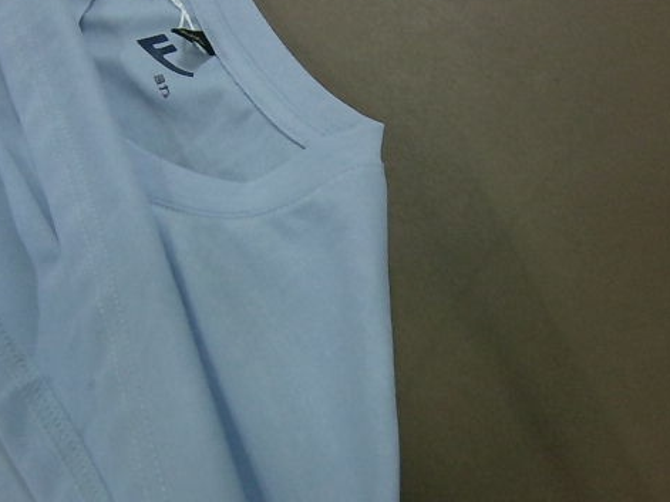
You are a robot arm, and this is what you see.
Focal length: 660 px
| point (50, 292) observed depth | 9.4 in. |
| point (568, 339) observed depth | 9.0 in. |
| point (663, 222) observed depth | 9.4 in. |
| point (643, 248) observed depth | 9.3 in. |
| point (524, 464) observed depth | 8.6 in. |
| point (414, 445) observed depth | 8.8 in. |
